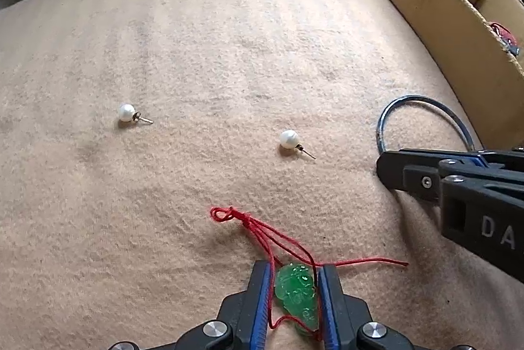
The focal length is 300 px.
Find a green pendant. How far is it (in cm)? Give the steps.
Position in the image: (295, 292)
Endpoints: (292, 263), (297, 318)
Apparent size = sqrt((297 - 292)^2 + (318 - 263)^2) = 55 px
True size ≈ 2.3 cm
Distance from the camera = focal length * true size / apparent size = 300 * 2.3 / 55 = 12.5 cm
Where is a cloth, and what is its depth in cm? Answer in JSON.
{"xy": [55, 234], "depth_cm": 10.2}
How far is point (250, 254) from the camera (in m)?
0.120
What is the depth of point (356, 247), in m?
0.132
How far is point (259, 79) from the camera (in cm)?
15.7
